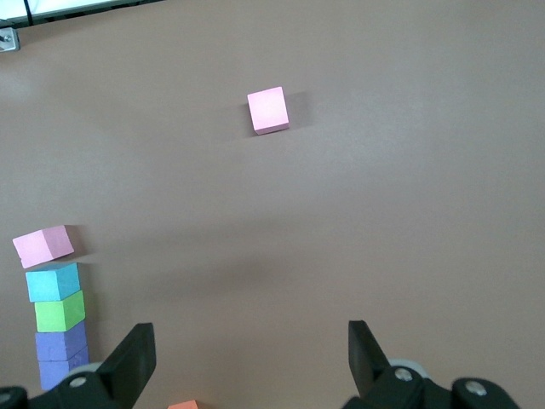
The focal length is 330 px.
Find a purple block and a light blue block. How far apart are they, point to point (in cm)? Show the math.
Purple block: at (54, 345), depth ≈ 63.4 cm
Light blue block: at (54, 281), depth ≈ 61.7 cm
Offset across the image ≈ 12.9 cm
Depth offset = 63.4 - 61.7 = 1.7 cm
Distance = √(offset across the image² + depth offset²) = √(12.9² + 1.7²) = 13.0 cm
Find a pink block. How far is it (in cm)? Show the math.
Pixel: (267, 104)
Edge pixels: (264, 90), (273, 131)
Size in pixels = √((273 - 264)² + (131 - 90)²) = 42 px
Real size ≈ 6.9 cm
Distance = focal length × real size / size in pixels = 330 × 6.9 / 42 = 54.2 cm
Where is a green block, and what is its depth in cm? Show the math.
Pixel: (55, 315)
Edge pixels: (57, 301), (65, 330)
Size in pixels = √((65 - 57)² + (330 - 301)²) = 30 px
Real size ≈ 5.9 cm
Distance = focal length × real size / size in pixels = 330 × 5.9 / 30 = 64.9 cm
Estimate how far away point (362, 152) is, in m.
0.605
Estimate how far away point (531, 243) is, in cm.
59.7
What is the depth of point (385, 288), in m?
0.627
